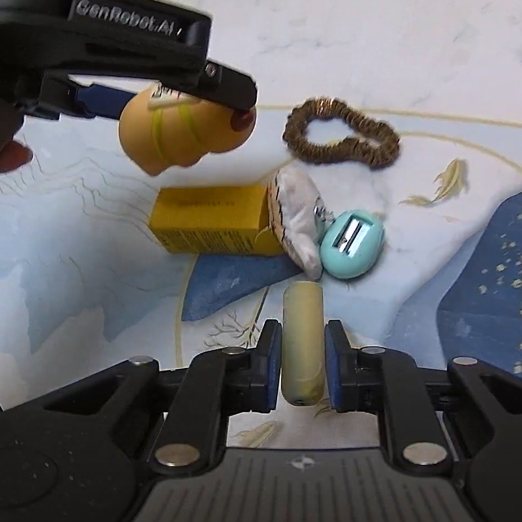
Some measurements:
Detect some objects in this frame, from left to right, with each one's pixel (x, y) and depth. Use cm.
- yellow box: [228, 220]; 22.7 cm
- teal pencil sharpener: [353, 244]; 22.1 cm
- brown hair tie: [380, 148]; 26.6 cm

